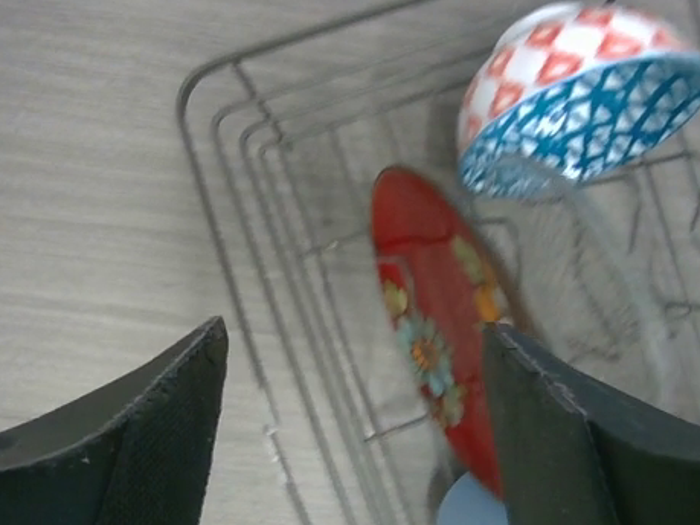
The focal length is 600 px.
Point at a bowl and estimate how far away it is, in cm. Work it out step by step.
Pixel: (583, 87)
Opposite edges: (458, 148), (681, 36)
Size in the image = sqrt((681 - 458)**2 + (148 - 36)**2) = 250 px
True size ~ 9.9 cm
Distance = focal length * true size / size in the image = 600 * 9.9 / 250 = 23.8 cm
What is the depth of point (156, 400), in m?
0.096
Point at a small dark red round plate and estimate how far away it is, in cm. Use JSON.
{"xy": [427, 278], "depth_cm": 28.9}
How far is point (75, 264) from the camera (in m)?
0.335
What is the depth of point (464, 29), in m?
0.349
